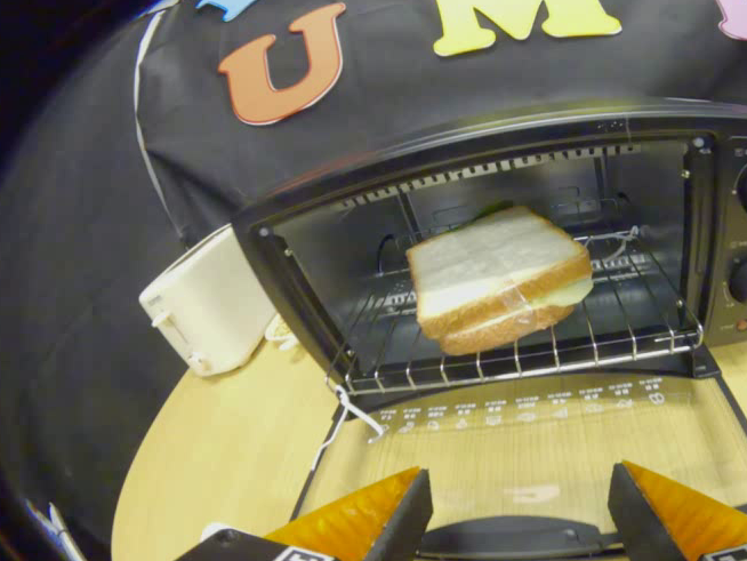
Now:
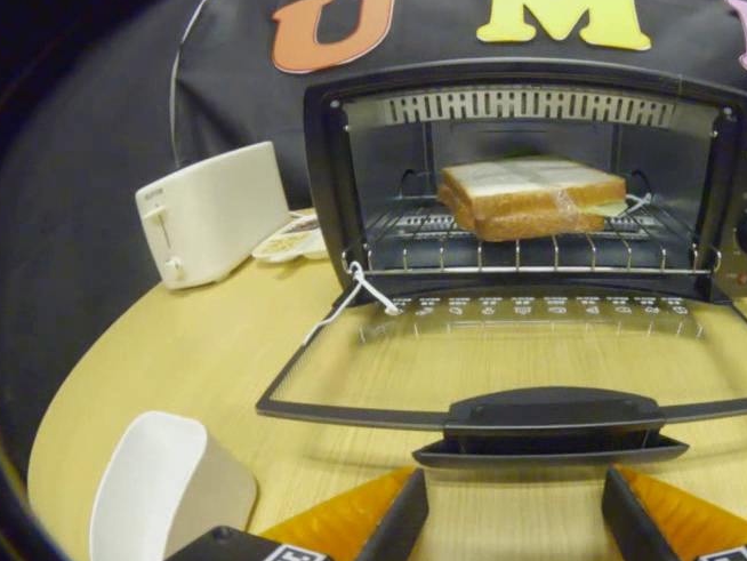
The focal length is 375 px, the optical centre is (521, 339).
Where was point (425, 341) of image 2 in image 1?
[421, 434]
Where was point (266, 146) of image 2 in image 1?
hidden
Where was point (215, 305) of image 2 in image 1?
[245, 389]
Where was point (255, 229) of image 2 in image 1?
[260, 311]
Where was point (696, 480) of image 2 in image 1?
out of view
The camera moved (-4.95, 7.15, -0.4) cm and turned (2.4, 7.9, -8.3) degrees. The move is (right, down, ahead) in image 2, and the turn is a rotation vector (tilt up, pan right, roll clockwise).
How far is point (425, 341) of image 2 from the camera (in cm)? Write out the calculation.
Match in image 1: (421, 434)
Lens distortion: too large to triangulate
Estimated depth ≈ 24.0 cm
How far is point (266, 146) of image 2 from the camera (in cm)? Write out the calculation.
Match in image 1: hidden, so can't triangulate
Estimated depth ≈ 34.3 cm
